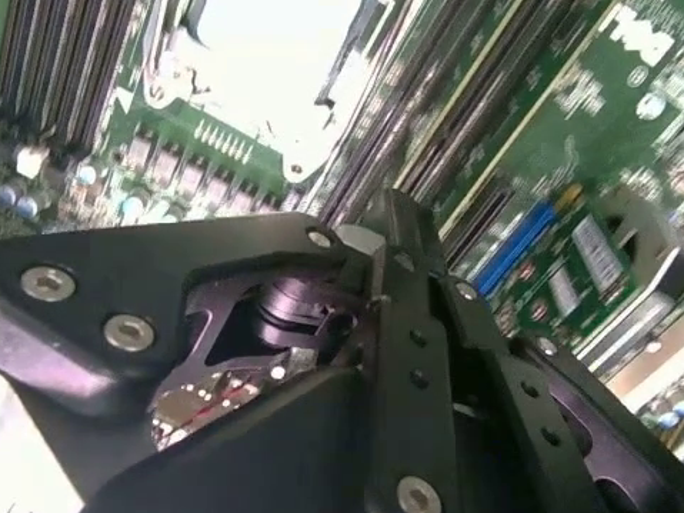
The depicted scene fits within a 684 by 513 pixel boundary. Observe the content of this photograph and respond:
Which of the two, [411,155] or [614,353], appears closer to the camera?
[614,353]

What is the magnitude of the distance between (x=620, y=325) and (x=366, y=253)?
0.073m

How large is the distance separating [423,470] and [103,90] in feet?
0.612

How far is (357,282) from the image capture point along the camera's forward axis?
0.413 feet

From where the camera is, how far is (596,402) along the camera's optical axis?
0.111 meters

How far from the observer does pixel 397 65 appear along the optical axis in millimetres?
186

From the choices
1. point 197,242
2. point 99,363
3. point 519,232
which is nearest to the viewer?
point 99,363

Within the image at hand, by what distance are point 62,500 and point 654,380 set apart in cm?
22.9

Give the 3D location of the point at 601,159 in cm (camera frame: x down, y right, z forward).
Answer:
(-3.4, 9.2, 19.6)

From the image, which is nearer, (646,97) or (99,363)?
(99,363)

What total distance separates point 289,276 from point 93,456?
5.4 cm

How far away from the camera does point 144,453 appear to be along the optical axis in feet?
0.232

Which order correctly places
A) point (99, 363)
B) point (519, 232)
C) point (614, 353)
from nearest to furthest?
point (99, 363) < point (614, 353) < point (519, 232)

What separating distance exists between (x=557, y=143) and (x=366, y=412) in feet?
0.492

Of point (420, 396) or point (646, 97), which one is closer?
point (420, 396)

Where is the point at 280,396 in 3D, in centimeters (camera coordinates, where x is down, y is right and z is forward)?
(2.0, -0.9, 8.2)

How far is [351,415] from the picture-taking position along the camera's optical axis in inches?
3.24

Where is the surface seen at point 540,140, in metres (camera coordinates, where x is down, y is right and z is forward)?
(-0.041, 0.070, 0.195)

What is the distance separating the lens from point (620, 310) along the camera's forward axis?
0.147 metres

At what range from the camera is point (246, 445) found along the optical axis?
0.070 meters

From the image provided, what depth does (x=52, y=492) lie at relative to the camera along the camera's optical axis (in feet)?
0.221

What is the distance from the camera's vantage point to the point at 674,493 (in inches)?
3.65
